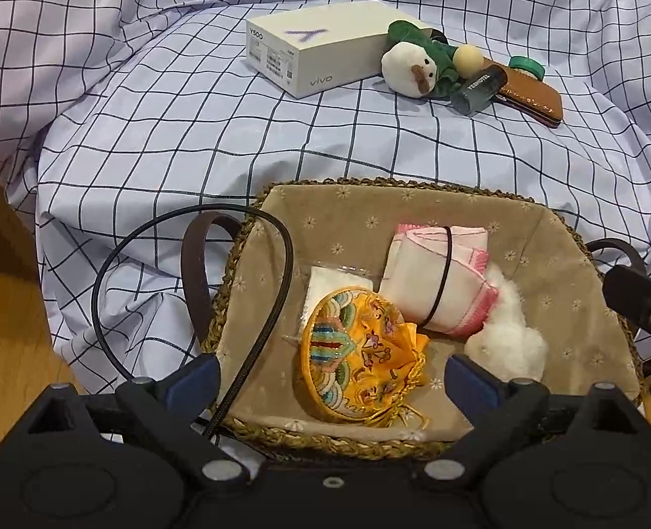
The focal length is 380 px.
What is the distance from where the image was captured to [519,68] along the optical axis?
0.36 m

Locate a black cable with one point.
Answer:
(291, 260)

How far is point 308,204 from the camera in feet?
0.88

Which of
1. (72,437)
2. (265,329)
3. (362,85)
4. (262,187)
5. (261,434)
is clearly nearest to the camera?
(72,437)

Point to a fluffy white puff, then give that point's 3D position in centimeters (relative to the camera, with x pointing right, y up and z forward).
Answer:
(509,340), at (11.6, -4.8, 21.4)

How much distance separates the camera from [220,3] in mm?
455

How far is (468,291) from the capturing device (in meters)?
0.23

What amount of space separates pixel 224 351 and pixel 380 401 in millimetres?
102

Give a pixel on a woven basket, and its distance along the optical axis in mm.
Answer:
(250, 239), 222 mm

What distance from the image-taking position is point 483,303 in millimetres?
231

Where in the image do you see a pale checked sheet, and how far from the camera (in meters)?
(210, 123), 0.290 meters

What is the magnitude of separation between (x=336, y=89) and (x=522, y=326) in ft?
0.87

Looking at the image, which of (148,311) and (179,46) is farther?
(179,46)

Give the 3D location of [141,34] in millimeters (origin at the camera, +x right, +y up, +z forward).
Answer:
(-228, 284, 359)

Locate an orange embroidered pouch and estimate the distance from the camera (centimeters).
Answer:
(362, 356), 20.7 centimeters

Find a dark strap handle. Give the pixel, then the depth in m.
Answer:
[194,270], 0.174 m

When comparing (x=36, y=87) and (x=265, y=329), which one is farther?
(x=36, y=87)

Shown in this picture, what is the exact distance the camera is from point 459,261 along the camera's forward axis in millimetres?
237

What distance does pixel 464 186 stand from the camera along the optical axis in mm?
270

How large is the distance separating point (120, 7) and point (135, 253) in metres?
0.30

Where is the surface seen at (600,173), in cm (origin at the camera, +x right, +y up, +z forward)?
(27.6, 9.4, 29.6)

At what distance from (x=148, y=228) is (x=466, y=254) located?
22.9cm

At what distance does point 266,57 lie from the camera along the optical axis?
0.31 metres
